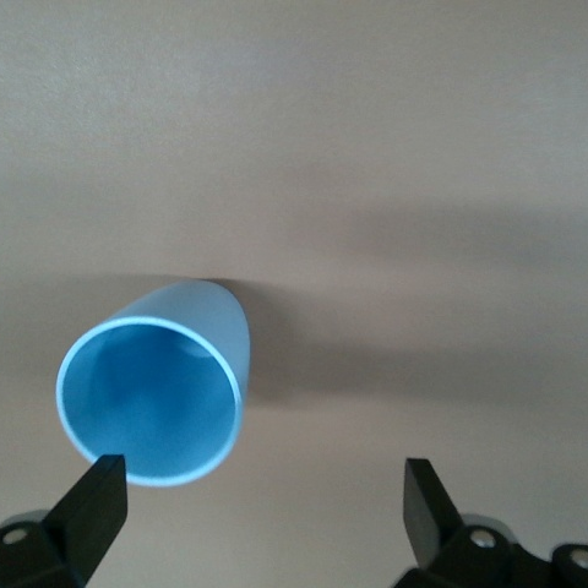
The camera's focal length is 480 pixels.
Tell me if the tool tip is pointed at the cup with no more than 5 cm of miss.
No.
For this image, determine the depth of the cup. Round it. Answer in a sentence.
The camera is separated from the cup by 27 cm.
